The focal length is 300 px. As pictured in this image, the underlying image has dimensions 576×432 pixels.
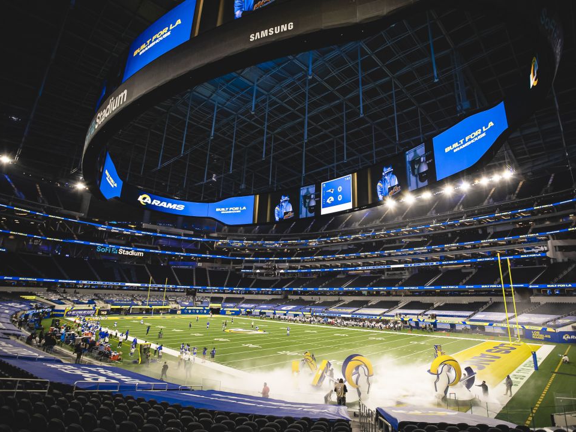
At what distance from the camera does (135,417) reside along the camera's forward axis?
5642mm

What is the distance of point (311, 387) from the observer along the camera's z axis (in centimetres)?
1415

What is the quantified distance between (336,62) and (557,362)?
2185 cm

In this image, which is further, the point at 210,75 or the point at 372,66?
the point at 372,66

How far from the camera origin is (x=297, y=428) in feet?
18.8

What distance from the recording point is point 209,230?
62.2 metres

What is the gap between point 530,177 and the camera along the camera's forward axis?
35.6 m

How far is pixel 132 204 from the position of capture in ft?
41.3

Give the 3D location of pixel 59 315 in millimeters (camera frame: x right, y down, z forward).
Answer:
(-24220, 10605, 34405)

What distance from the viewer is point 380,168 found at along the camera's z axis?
10.3 meters

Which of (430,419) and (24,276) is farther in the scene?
(24,276)

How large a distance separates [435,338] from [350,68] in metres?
23.6

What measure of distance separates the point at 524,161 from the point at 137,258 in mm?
61573

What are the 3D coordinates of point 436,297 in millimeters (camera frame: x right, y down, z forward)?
(20739, 11314, 40859)

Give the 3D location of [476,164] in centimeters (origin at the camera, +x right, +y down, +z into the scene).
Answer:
(459, -125, 706)

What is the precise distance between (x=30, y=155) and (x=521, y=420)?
132 feet

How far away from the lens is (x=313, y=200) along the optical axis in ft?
40.5

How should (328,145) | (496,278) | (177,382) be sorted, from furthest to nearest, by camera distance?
(496,278) → (328,145) → (177,382)

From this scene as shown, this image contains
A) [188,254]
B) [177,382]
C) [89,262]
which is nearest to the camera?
[177,382]

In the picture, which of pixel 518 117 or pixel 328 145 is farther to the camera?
pixel 328 145

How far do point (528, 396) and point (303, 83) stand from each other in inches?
764

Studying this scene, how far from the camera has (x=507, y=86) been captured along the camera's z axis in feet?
57.2

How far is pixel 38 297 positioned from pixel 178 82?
4553 centimetres
